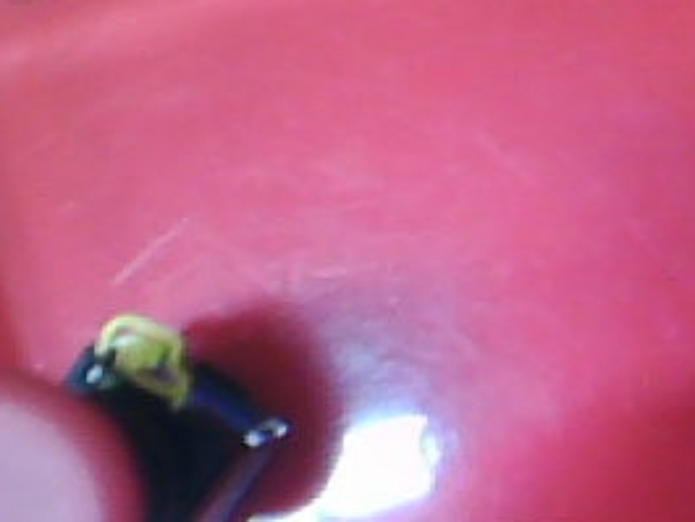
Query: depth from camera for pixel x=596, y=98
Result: roughly 238 mm
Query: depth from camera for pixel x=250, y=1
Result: roughly 250 mm
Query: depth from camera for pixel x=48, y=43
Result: roughly 255 mm
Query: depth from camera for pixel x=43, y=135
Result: roughly 254 mm
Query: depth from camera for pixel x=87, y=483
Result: roughly 164 mm
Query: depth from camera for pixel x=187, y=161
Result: roughly 249 mm
